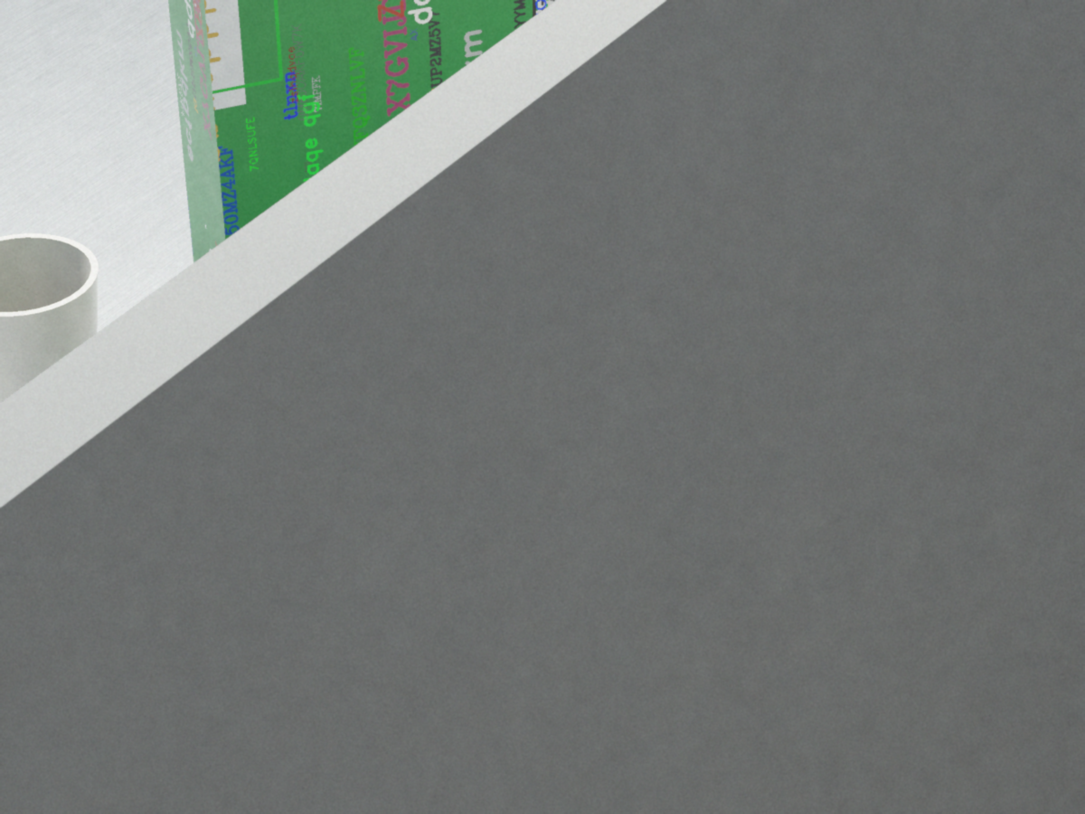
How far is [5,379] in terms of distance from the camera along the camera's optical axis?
4.105 feet

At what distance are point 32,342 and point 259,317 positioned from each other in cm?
75.1

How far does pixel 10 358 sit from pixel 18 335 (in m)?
0.01

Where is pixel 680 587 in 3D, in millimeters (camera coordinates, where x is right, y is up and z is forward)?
(34, -44, 705)

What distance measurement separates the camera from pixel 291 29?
97.8 cm

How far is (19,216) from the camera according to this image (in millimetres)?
1484

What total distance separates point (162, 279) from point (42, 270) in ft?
0.47

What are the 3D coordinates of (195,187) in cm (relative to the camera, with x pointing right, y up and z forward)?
(-12.6, 7.9, 103.9)

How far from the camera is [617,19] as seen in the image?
23.62 inches

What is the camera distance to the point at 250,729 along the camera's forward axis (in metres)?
0.55

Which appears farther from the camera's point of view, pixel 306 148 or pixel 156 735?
pixel 306 148

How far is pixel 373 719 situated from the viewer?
1.929 feet

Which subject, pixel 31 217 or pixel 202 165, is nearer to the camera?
pixel 202 165

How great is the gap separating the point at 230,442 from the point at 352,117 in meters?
0.51

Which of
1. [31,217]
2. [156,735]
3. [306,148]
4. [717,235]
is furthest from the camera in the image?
[31,217]

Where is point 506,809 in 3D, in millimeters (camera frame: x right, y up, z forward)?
(-8, -92, 656)

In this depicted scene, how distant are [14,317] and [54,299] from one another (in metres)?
0.07

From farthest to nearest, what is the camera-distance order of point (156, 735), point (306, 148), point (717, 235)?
1. point (306, 148)
2. point (717, 235)
3. point (156, 735)

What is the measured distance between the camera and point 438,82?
1.01 metres

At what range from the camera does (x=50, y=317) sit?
4.049ft

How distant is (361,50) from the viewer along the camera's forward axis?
992 mm

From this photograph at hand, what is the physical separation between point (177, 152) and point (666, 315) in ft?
3.02
